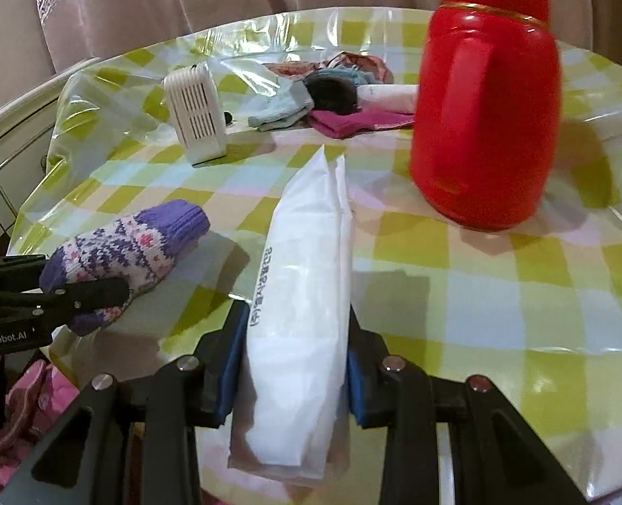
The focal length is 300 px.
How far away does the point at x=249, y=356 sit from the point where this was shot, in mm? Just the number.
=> 95
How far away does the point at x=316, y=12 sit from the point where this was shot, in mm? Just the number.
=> 413
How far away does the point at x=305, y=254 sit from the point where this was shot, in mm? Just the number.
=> 113
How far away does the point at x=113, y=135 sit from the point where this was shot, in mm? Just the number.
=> 386
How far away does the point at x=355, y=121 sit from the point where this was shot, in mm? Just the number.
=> 341
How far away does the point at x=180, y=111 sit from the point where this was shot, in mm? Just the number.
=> 281
